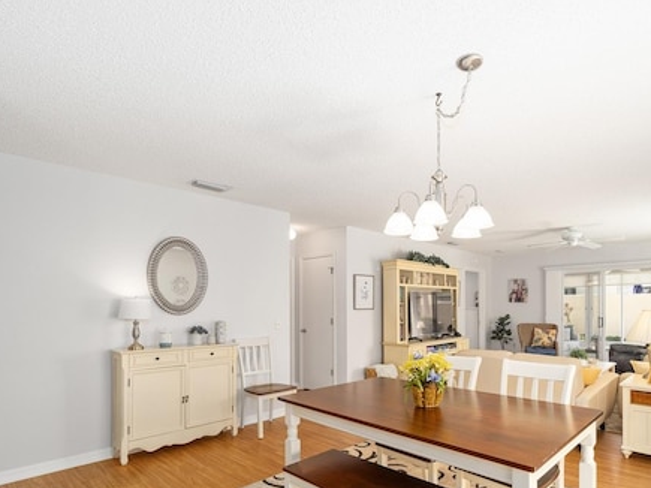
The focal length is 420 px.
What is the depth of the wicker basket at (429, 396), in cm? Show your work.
Endpoints: (410, 389), (445, 389)
Real size ≈ 18.2 cm
Apparent size = 445 - 410 = 35 px
Depth = focal length * real size / apparent size = 420 * 18.2 / 35 = 218.4 cm
